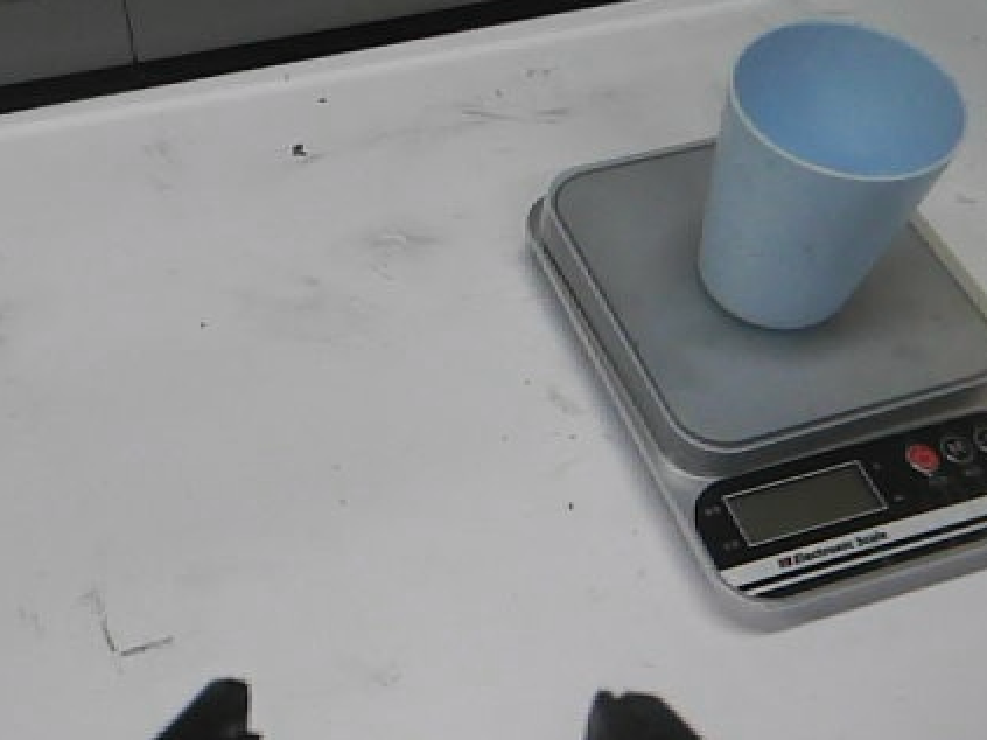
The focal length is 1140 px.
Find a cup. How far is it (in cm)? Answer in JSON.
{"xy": [841, 134], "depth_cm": 40.0}
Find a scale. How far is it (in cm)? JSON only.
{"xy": [850, 461], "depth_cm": 40.8}
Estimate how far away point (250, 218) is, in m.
0.486
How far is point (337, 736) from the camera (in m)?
0.364
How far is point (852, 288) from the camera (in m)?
0.408
